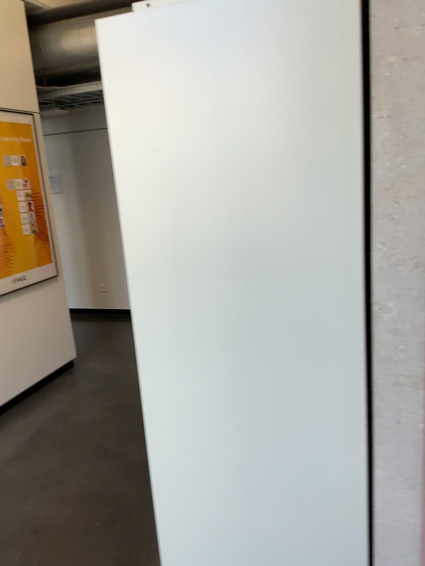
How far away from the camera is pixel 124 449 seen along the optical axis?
294 cm

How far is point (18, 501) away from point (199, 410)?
6.32 feet

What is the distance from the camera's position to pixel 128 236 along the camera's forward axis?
106 cm

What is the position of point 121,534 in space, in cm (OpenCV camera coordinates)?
(-41, 115, 224)

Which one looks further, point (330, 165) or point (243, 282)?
point (243, 282)

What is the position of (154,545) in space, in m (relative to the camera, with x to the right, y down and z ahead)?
(-0.26, 1.15, 2.14)

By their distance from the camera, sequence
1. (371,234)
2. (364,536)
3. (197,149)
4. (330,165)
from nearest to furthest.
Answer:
1. (371,234)
2. (330,165)
3. (197,149)
4. (364,536)

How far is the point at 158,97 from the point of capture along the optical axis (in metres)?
0.96

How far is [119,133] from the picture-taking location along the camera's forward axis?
1.00 m

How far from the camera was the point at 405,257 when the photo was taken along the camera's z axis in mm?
758

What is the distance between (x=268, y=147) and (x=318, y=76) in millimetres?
148

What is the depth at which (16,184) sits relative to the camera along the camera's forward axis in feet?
11.6

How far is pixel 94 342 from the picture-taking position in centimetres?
487

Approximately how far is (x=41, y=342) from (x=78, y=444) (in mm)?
1123

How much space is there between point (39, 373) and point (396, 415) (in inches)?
136

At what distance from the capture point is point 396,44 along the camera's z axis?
69 cm

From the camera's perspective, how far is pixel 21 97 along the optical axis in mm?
3591

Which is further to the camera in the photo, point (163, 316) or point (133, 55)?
point (163, 316)

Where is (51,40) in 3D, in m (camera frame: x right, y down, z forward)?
(-1.30, -1.95, 3.89)

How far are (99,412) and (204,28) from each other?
2995 mm

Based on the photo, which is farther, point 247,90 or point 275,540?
point 275,540

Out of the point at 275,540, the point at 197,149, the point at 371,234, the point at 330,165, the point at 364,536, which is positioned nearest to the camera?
the point at 371,234

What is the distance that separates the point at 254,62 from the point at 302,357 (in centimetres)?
57
